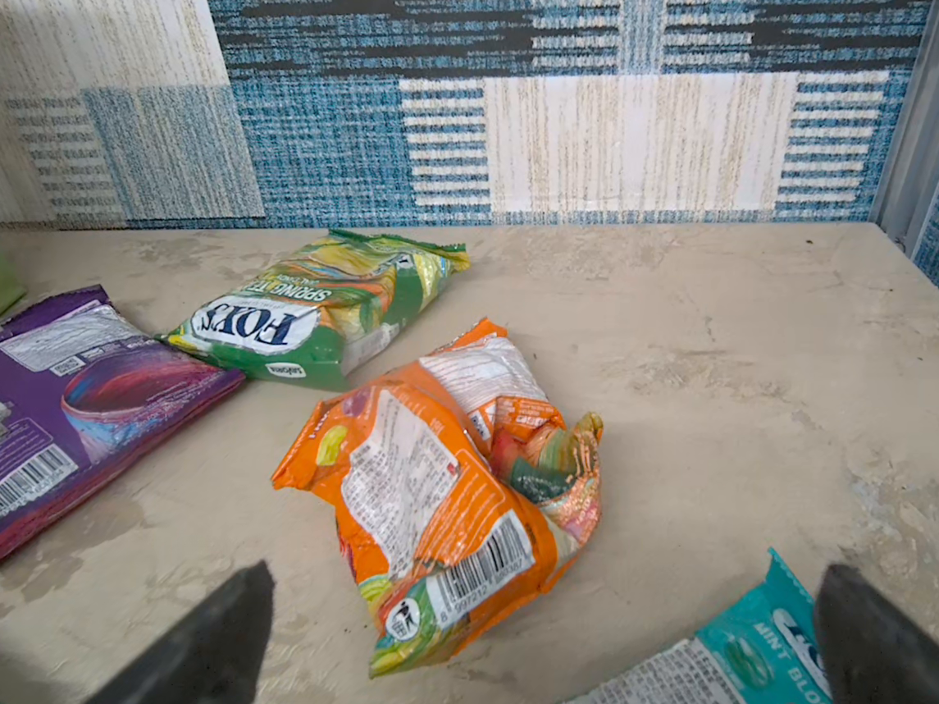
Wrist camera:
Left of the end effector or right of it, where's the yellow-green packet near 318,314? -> left
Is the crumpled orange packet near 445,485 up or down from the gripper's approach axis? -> down
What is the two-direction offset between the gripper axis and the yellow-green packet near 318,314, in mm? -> 119 mm left, 60 mm down
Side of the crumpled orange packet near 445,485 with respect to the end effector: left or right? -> left
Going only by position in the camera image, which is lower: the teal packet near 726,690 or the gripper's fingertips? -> the teal packet near 726,690
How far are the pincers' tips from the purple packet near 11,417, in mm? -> about 304 mm
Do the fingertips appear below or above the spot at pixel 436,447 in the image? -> below
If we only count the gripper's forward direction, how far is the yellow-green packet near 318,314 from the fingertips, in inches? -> about 8.0 in
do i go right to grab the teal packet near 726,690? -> yes
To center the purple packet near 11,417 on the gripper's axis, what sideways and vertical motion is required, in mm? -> 251 mm left, 82 mm down
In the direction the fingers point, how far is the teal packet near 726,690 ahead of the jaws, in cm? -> about 3.4 cm
